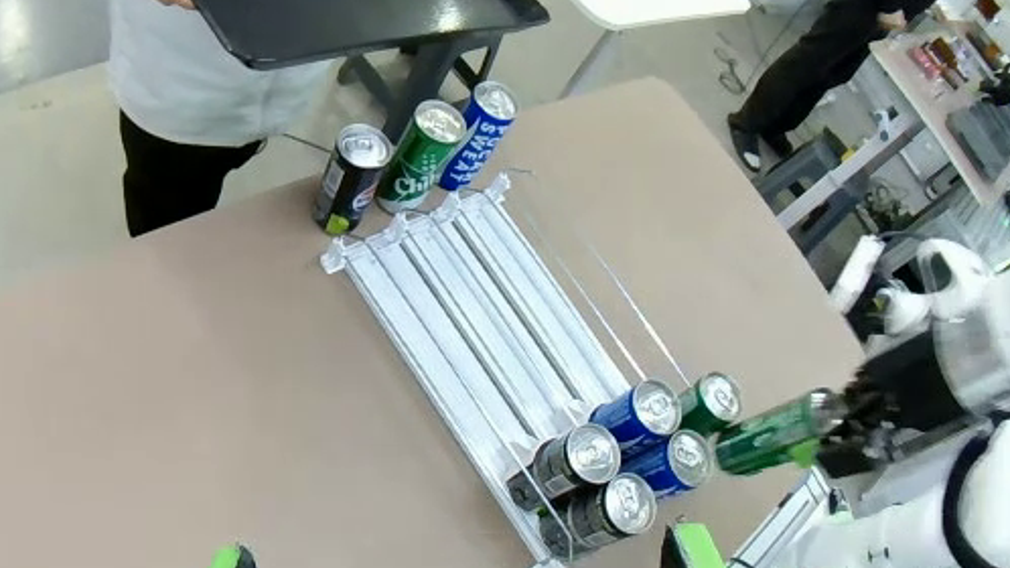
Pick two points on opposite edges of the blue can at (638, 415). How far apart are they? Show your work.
Real span: about 5.0 cm
Edges: (625, 393), (654, 442)
Span in pixels = sqrt((654 - 625)^2 + (442 - 393)^2) = 57 px
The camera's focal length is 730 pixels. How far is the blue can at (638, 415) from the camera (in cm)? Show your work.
Distance = focal length * real span / span in pixels = 730 * 5.0 / 57 = 64.0 cm
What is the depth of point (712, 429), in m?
0.65
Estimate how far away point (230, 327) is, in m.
0.66
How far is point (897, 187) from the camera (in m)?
2.92
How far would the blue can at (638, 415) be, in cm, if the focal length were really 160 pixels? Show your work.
Distance = focal length * real span / span in pixels = 160 * 5.0 / 57 = 14.0 cm
